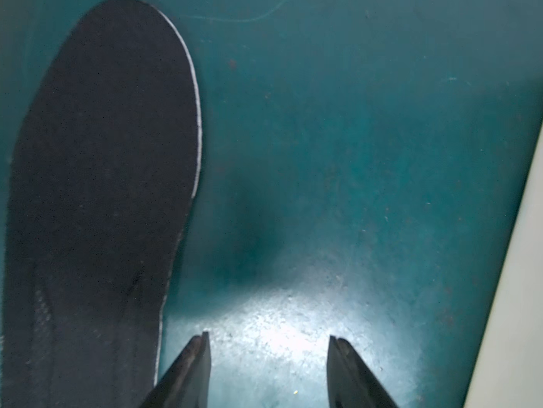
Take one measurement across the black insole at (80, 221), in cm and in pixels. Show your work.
Actual size ~ 8.1 cm
Edges: (7, 215), (181, 230)
Size in pixels = sqrt((181 - 7)**2 + (230 - 215)**2) = 175 px
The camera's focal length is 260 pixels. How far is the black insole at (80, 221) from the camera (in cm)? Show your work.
Depth = focal length * actual size / size in pixels = 260 * 8.1 / 175 = 12.0 cm
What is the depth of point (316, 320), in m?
0.140
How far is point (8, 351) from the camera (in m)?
0.123
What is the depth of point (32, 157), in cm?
11.9
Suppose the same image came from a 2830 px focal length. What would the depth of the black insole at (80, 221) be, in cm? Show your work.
Depth = focal length * actual size / size in pixels = 2830 * 8.1 / 175 = 131.0 cm
